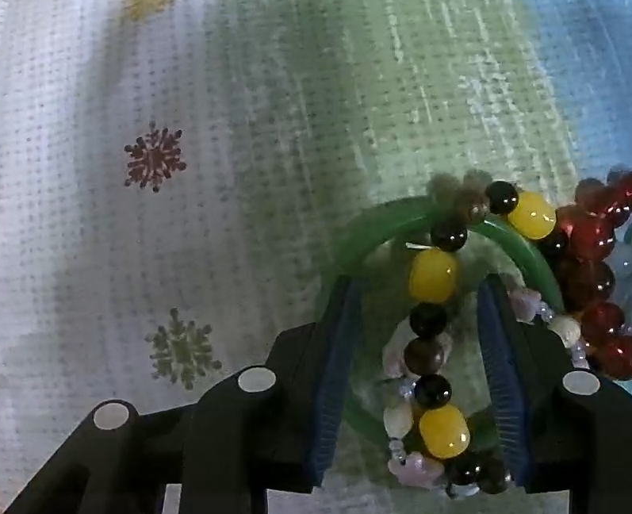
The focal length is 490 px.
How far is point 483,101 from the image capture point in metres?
0.14

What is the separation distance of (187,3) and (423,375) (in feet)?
0.47

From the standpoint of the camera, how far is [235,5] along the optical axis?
0.493 ft

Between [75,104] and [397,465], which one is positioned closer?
[397,465]

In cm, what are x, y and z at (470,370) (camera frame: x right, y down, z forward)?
(4.3, 3.4, 13.4)

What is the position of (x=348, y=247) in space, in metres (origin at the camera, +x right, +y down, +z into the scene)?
(0.009, -0.003, 0.139)

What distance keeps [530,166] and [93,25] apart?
0.16 metres

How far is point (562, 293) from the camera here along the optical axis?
0.13 m

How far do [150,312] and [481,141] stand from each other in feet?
0.37

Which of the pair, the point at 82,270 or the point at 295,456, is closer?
the point at 295,456

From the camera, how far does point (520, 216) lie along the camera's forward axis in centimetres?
12.8

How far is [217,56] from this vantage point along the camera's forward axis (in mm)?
148

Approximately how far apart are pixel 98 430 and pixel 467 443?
0.296ft

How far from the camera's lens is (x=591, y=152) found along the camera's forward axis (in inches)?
5.42

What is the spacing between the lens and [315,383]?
0.09m

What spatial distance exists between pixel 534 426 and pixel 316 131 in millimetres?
104

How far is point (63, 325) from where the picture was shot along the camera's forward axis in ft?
0.46

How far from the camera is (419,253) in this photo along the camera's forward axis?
125 millimetres

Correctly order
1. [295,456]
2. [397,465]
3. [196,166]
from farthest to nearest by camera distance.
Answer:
[196,166] > [397,465] > [295,456]

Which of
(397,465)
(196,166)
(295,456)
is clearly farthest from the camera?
(196,166)

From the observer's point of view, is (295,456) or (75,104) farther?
(75,104)

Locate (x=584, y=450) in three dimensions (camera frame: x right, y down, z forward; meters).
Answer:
(0.039, 0.032, 0.063)

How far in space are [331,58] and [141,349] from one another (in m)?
0.11
